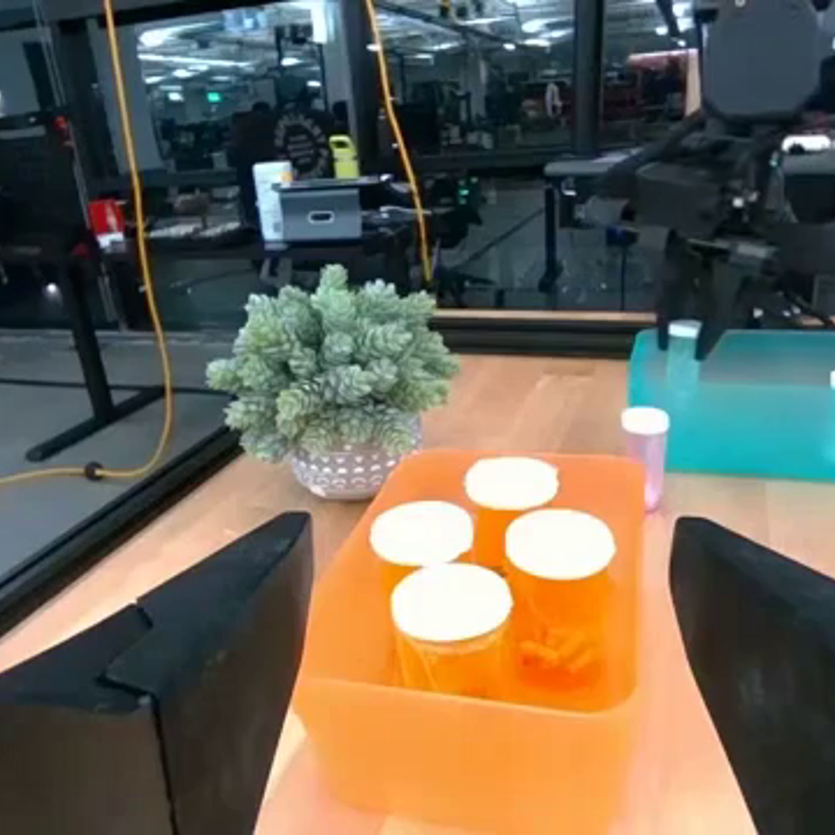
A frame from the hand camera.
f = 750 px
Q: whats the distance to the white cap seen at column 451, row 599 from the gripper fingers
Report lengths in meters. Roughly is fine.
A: approx. 0.18 meters
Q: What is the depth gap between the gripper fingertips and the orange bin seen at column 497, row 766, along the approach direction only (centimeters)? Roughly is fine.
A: approx. 10 centimeters
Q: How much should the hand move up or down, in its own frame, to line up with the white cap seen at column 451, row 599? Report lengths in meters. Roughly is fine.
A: down: 0.10 meters
